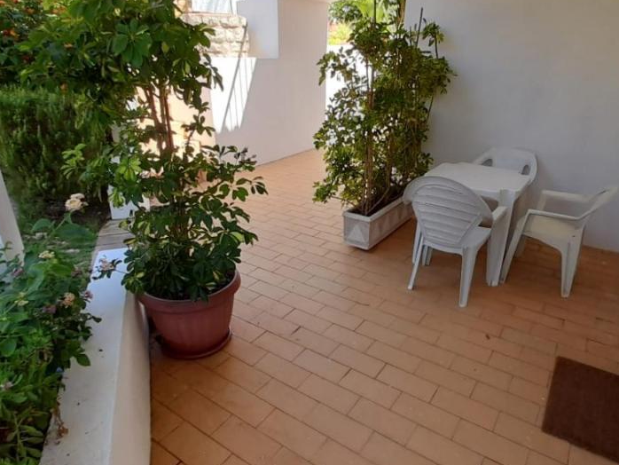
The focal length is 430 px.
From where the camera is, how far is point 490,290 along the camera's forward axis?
2.99 meters

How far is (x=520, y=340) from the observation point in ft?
8.11

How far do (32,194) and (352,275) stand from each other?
2.38m

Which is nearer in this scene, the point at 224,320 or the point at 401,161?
the point at 224,320

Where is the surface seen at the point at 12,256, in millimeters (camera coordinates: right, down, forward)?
(-1061, 85, 1609)

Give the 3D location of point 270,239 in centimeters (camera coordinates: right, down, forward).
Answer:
(-32, 6, 376)

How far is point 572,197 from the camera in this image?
296 cm

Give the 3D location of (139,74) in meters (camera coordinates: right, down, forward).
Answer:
(-0.66, -0.62, 1.73)

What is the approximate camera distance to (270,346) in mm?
2440

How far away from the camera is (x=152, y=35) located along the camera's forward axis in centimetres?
163

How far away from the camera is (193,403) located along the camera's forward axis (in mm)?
2064

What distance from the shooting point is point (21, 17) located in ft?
10.7

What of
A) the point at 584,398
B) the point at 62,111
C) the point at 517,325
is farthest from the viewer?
the point at 62,111

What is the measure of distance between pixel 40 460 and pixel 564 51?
3991 mm

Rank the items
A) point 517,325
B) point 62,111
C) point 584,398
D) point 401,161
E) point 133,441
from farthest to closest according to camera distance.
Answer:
1. point 401,161
2. point 62,111
3. point 517,325
4. point 584,398
5. point 133,441

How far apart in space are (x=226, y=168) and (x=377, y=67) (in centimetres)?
189

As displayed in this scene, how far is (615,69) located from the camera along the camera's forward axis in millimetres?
3112

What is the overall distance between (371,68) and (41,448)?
3114mm

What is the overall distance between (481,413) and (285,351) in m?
1.05

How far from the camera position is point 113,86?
68.9 inches

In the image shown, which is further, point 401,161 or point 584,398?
point 401,161

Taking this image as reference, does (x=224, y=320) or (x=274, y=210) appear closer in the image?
(x=224, y=320)

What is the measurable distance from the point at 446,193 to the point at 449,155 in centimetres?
158
